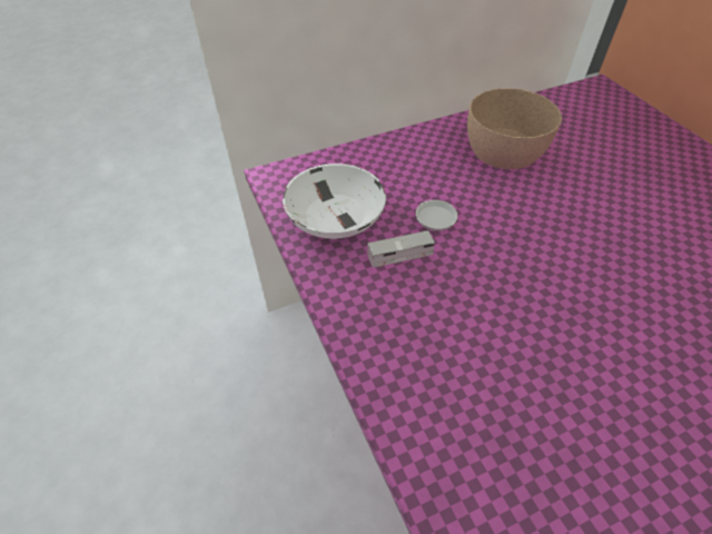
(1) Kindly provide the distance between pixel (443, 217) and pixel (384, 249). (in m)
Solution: 0.175 m.
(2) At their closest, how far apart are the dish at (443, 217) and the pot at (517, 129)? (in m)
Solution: 0.168 m.
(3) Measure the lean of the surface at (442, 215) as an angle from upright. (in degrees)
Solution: 89°.
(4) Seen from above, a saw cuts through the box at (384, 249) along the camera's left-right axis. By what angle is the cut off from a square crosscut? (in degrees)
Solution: 75°.
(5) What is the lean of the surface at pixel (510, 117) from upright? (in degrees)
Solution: 19°.
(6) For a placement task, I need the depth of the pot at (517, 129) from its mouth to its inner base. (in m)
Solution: 0.093 m.
